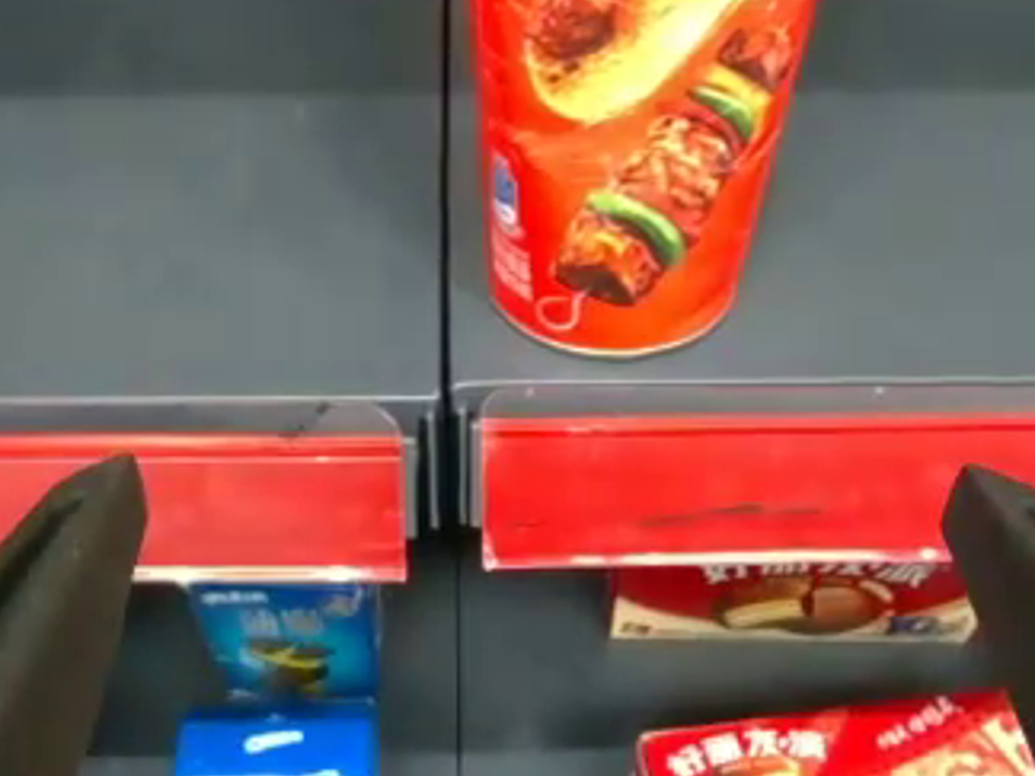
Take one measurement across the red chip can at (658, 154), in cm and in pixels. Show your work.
Actual span ≈ 6.6 cm
Endpoints: (480, 154), (774, 154)
Span in pixels = 774 - 480 = 294 px
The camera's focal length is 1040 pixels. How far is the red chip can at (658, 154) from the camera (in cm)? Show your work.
Depth = focal length · actual span / span in pixels = 1040 · 6.6 / 294 = 23.3 cm
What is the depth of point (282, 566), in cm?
26.7
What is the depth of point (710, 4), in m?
0.197
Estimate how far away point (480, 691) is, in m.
0.630
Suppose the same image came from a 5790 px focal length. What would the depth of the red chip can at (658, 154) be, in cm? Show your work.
Depth = focal length · actual span / span in pixels = 5790 · 6.6 / 294 = 130.0 cm
